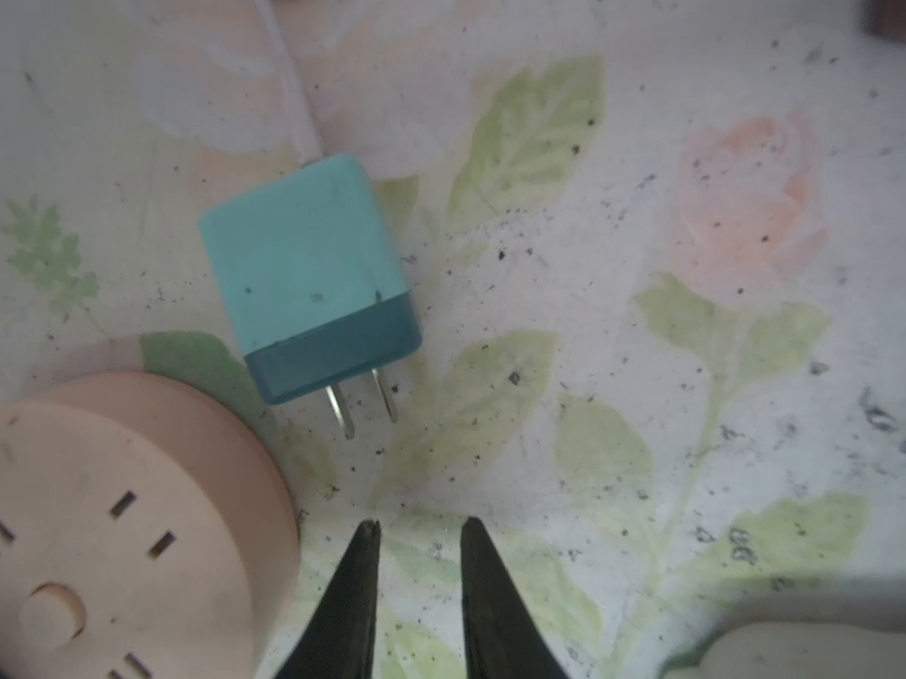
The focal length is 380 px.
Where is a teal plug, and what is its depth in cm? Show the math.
Position in the image: (296, 241)
Edge pixels: (235, 334), (403, 274)
Size in pixels = sqrt((403 - 235)**2 + (334 - 274)**2) = 178 px
Real size ~ 4.0 cm
Distance = focal length * real size / size in pixels = 380 * 4.0 / 178 = 8.5 cm
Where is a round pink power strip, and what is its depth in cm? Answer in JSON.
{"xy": [97, 541], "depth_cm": 9.1}
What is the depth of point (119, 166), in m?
0.110
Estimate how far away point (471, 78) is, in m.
0.104
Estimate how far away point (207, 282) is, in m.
0.112
